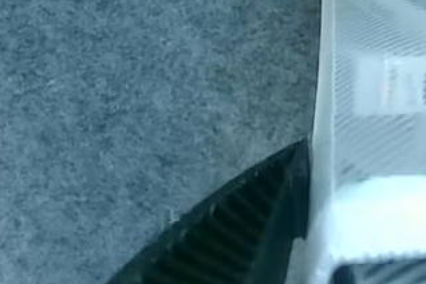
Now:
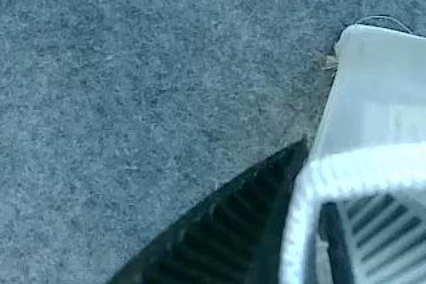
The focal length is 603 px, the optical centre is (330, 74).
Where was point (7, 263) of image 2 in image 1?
out of view
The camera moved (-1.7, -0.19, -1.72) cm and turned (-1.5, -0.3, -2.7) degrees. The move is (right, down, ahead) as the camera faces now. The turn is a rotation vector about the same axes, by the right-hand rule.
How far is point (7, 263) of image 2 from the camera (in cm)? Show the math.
Match in image 1: out of view, so can't triangulate
Estimated depth ≈ 28.1 cm
